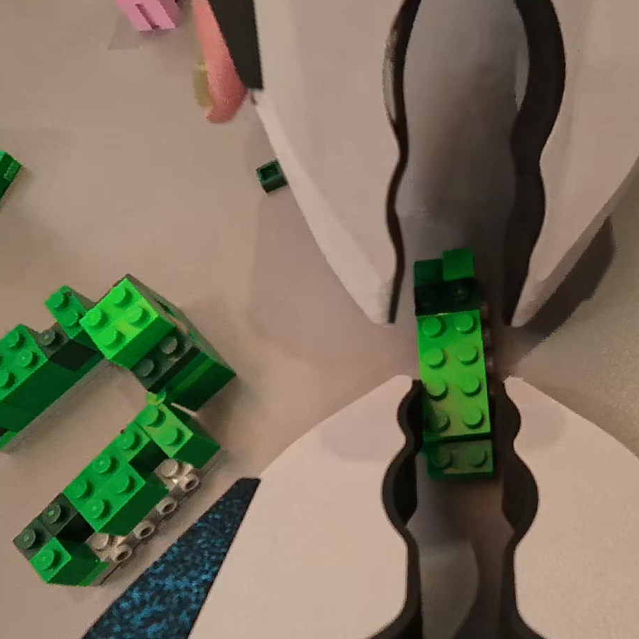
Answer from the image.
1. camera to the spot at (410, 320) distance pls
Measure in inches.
6.3 in
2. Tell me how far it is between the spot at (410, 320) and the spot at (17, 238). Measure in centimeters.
14.1 cm
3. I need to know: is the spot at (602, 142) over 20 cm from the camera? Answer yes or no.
No
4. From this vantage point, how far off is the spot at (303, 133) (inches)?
4.5 in
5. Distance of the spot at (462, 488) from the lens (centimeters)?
13.2 cm
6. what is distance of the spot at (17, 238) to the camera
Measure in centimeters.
22.8 cm
